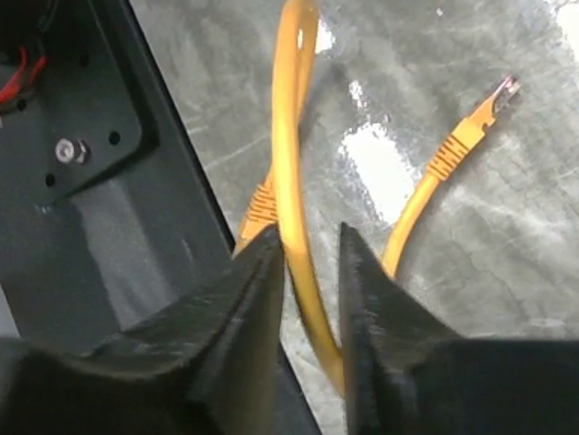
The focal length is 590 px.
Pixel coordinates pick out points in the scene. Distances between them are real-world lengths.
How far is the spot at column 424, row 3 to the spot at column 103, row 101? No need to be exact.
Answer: About 145 mm.
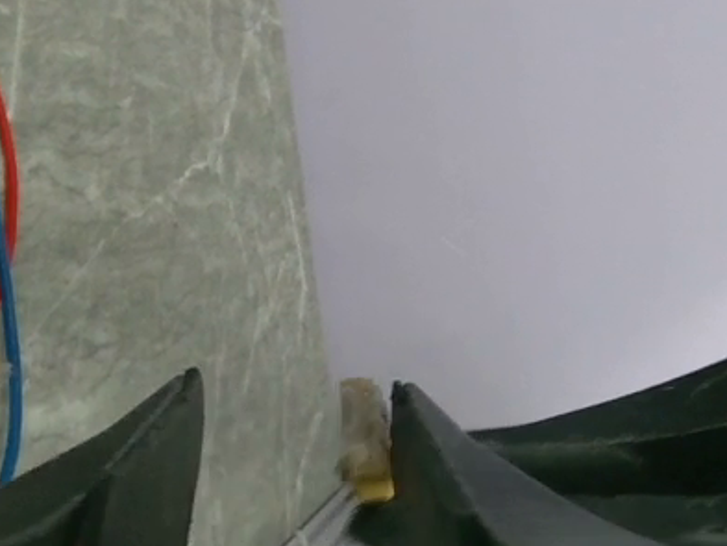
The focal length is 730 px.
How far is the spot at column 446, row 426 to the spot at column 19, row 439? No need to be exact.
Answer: About 282 mm.
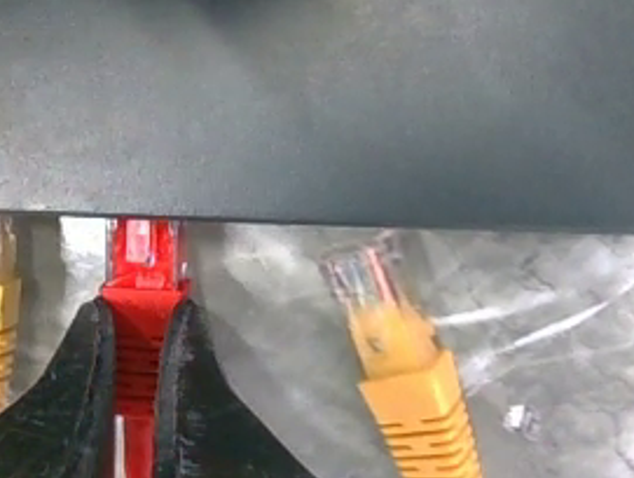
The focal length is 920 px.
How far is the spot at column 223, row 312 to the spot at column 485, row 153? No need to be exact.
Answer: About 51 mm.
